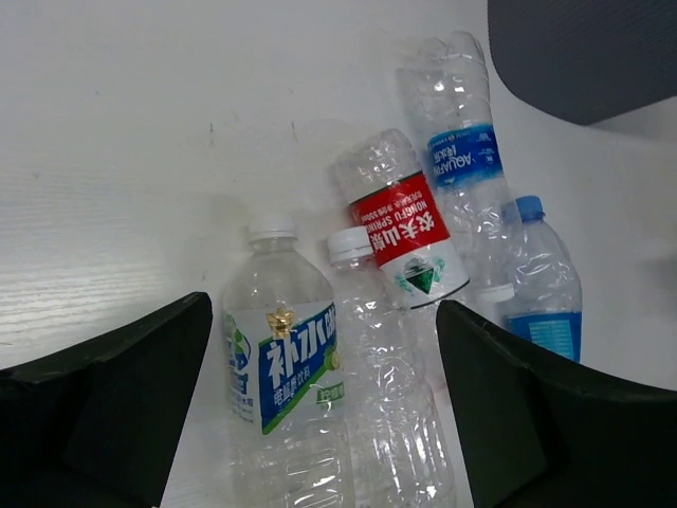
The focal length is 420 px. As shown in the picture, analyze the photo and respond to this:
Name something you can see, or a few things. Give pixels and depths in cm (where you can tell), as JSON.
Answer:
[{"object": "white-capped bottle", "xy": [282, 370], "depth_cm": 23.5}, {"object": "blue-banded bottle", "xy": [460, 159], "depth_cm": 34.3}, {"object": "clear label-less bottle", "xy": [386, 402]}, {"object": "red-labelled bottle", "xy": [402, 228], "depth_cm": 30.0}]

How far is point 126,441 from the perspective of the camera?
9.2 centimetres

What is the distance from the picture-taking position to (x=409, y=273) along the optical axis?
304 mm

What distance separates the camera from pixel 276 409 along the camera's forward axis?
233mm

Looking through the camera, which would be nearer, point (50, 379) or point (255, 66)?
point (50, 379)

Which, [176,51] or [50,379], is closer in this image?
[50,379]

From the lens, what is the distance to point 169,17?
0.295 metres

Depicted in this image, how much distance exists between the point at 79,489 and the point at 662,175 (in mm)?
721

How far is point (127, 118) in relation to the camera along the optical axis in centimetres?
27.4

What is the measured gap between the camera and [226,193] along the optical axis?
297mm

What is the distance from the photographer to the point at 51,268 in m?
0.244

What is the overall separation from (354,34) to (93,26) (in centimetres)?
20.5

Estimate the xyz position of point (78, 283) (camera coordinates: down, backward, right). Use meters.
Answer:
(0.015, -0.249, -0.157)

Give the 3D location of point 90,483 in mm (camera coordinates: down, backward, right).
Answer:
(44, -80, -48)

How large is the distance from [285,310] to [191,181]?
12.0 cm

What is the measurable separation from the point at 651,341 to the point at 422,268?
1.300 feet

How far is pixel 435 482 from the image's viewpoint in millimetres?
343

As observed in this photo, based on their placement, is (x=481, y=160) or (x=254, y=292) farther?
(x=481, y=160)
